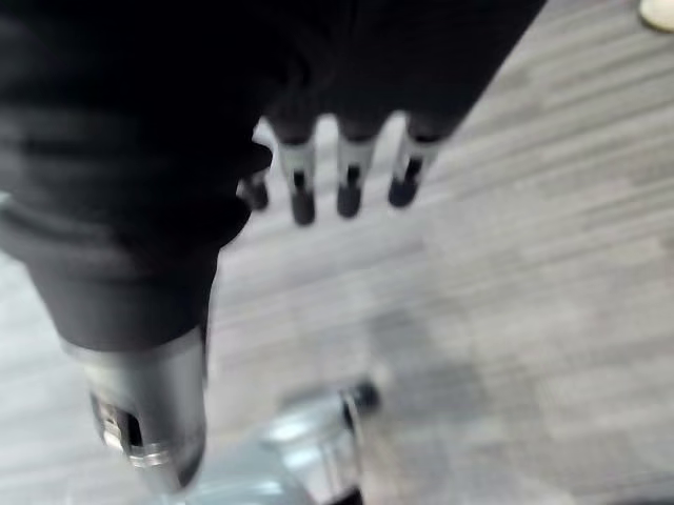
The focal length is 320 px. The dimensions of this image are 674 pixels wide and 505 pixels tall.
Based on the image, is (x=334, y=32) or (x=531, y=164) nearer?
(x=334, y=32)

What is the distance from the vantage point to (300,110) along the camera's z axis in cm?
9.3

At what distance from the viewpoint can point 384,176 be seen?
59.2cm

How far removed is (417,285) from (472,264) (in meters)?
0.09

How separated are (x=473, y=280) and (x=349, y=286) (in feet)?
0.67

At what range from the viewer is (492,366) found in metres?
0.48

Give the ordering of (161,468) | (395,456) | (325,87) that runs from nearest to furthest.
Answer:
(325,87), (161,468), (395,456)

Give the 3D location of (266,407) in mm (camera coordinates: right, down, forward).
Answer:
(-108, 250, 557)

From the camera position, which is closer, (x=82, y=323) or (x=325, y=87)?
(x=82, y=323)

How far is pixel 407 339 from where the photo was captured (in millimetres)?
517

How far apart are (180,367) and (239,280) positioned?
567 millimetres

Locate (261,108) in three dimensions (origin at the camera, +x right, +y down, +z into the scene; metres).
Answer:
(-0.013, -0.030, 0.061)

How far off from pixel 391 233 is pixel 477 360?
246mm

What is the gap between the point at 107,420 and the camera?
0.302 feet

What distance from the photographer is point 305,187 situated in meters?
0.18

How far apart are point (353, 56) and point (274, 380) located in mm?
560

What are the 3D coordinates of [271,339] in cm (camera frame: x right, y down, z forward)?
(-10.5, 13.7, 58.3)

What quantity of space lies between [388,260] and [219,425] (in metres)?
0.42

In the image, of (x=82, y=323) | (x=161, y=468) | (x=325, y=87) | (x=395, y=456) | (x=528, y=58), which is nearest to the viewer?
(x=82, y=323)

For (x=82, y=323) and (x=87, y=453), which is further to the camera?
(x=87, y=453)

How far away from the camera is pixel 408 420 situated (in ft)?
1.61

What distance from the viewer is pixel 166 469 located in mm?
112

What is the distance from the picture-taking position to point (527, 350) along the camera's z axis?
46.9 cm
